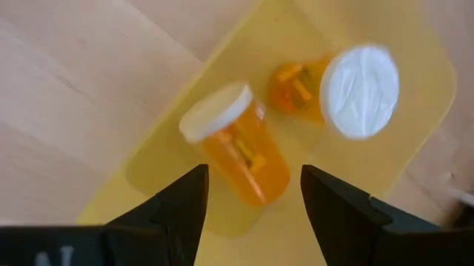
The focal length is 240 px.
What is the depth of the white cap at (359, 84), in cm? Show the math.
Real size ≈ 4.4 cm
Edges: (359, 46), (359, 139)
Apparent size = 139 − 46 = 93 px
Depth = focal length × real size ÷ apparent size = 240 × 4.4 ÷ 93 = 11.4 cm
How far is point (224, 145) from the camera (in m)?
0.120
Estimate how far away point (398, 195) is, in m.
0.239
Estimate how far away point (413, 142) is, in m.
0.229
